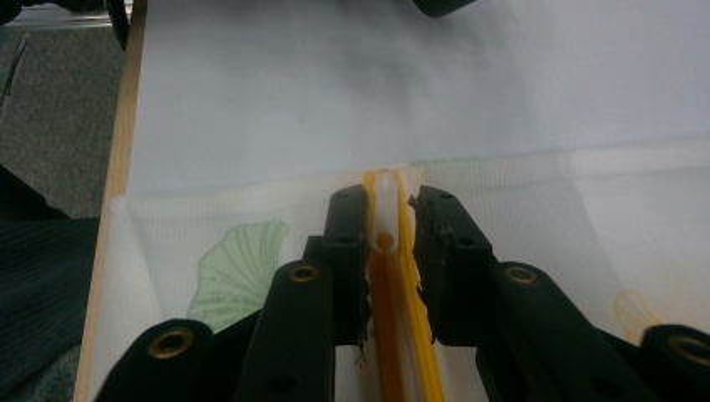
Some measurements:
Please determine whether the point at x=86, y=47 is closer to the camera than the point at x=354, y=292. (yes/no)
No.
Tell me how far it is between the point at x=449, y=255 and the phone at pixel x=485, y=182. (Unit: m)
Not in frame.
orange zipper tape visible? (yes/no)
Yes.
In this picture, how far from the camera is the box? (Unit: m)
Not in this picture.
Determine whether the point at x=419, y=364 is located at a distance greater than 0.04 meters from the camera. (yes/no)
Yes.
